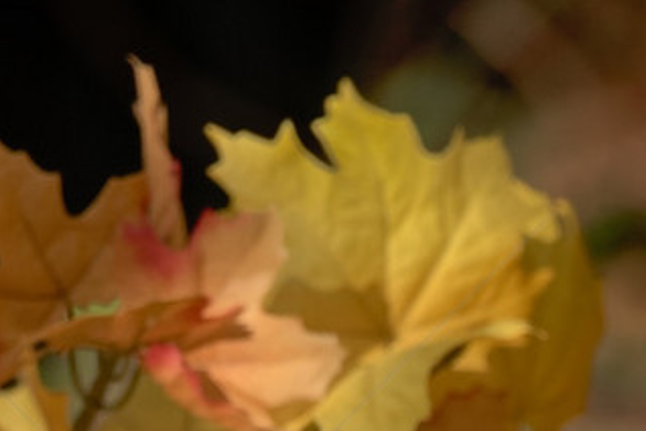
What's the range from the camera to the surface at (539, 375)?
[A] 35 in
[B] 55 in
[C] 85 in
-> A
Report the depth value at the surface at (419, 214).
[A] 34 in
[B] 20 in
-> A
Depth to the yellow maple leaf @ (391, 253), please.
[A] 101 in
[B] 59 in
[C] 34 in
-> C
What's the z-distance of the surface at (285, 373) from the camera?
[A] 20 in
[B] 34 in
[C] 57 in
[D] 12 in
-> B
is the surface at (382, 316) further away than 90 in from cam
[A] No
[B] Yes
-> A
So how far is the yellow maple leaf @ (391, 253) from the surface at (285, 373), in inches? No need to be exact.
-> 2 in
